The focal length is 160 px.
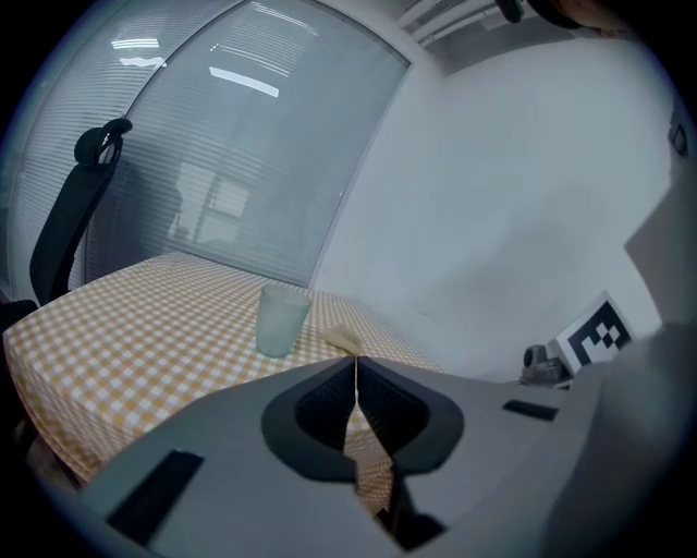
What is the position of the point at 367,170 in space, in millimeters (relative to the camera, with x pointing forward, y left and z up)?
(684, -81, 504)

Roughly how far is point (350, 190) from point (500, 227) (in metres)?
0.585

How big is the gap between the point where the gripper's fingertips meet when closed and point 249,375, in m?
0.168

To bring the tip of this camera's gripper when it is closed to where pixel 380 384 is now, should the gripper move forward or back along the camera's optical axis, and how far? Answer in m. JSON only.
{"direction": "back", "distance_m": 0.031}

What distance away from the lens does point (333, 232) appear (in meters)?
0.699

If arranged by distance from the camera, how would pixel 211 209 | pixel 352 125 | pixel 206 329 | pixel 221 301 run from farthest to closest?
pixel 352 125, pixel 211 209, pixel 221 301, pixel 206 329

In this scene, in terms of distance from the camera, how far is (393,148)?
0.657 m

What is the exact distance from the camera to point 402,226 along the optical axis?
66.7 cm

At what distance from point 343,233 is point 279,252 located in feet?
0.946

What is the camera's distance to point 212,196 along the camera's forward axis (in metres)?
0.462

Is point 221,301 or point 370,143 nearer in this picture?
point 221,301

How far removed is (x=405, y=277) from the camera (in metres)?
0.609

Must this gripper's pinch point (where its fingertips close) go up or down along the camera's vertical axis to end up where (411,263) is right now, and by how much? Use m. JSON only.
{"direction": "up", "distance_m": 0.112}

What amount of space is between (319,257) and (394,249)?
325mm

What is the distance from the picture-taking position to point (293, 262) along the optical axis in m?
0.672

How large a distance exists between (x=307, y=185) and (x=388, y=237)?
1.358ft

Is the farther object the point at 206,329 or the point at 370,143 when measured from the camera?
the point at 370,143

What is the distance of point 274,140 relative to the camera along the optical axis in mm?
494

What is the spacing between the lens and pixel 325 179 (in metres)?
0.627

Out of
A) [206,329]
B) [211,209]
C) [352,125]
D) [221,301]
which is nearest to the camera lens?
[206,329]

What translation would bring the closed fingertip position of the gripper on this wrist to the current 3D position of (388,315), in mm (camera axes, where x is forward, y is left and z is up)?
(522, -142, -93)

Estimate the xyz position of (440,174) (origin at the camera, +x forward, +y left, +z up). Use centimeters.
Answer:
(51.1, -33.8, 39.0)

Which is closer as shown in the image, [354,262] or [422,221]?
[422,221]

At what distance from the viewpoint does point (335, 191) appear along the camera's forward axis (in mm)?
662

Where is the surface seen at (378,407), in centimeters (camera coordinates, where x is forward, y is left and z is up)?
(7.9, -1.6, -7.3)

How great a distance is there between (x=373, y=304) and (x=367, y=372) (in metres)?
0.651

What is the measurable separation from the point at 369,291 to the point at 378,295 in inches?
2.77
